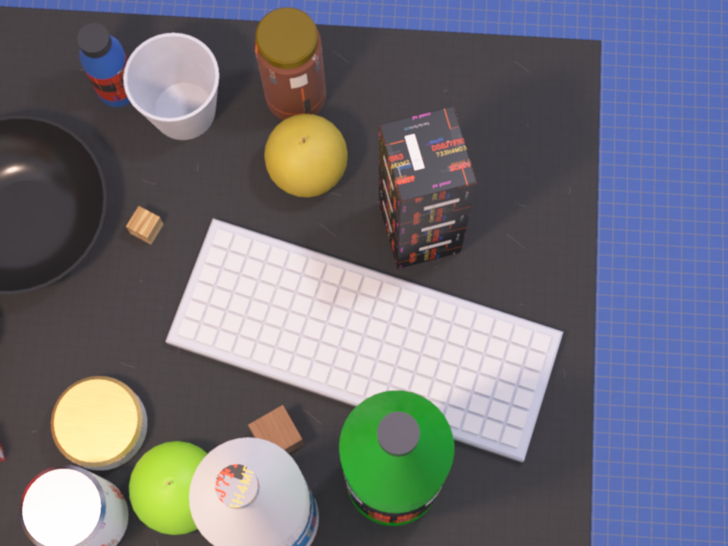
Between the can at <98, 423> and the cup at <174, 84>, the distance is 0.36 metres.
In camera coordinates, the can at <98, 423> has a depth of 1.18 metres.
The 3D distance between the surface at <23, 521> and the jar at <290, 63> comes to 0.46 metres.
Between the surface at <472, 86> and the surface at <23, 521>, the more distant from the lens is the surface at <472, 86>.
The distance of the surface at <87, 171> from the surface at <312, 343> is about 0.28 metres.
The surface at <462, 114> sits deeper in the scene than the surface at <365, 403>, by 0.32 metres.
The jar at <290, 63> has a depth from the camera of 1.16 metres.
